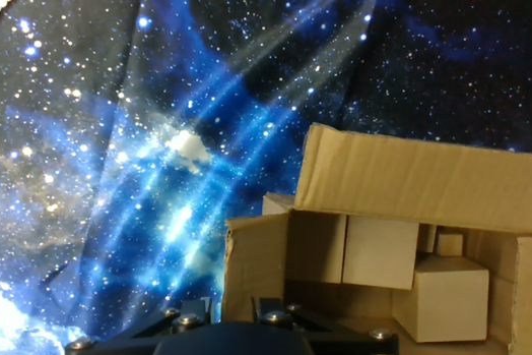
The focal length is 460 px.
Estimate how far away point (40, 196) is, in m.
0.423
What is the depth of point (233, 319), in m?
0.243
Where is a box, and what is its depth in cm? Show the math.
Position in the image: (439, 310)
Edge pixels: (440, 257), (440, 341)
Size in the image = 341 - 257 = 84 px
Physical size ≈ 6.9 cm
Depth = focal length · physical size / size in the image = 460 · 6.9 / 84 = 37.8 cm
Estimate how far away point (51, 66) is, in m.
0.417
